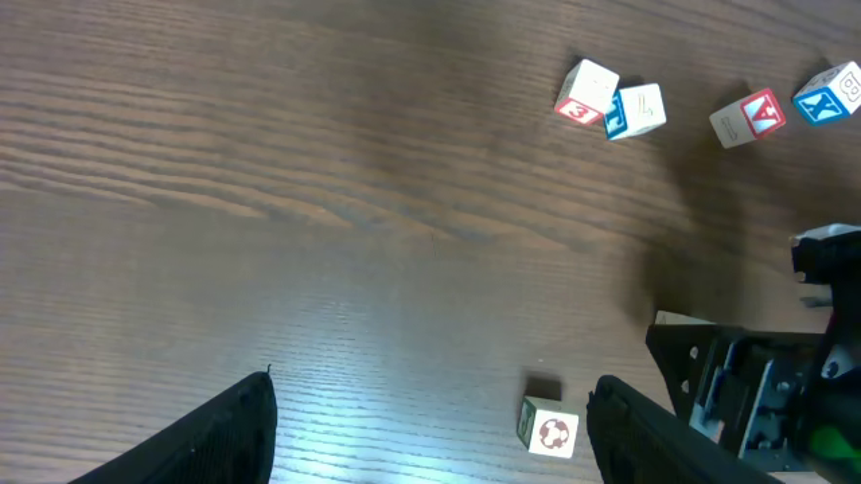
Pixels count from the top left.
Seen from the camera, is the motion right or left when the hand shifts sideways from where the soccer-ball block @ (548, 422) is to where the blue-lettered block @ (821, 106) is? Right.
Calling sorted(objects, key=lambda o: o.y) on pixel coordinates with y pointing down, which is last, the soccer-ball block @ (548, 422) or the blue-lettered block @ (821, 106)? The soccer-ball block.
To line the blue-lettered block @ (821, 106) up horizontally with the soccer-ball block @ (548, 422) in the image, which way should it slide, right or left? Left.
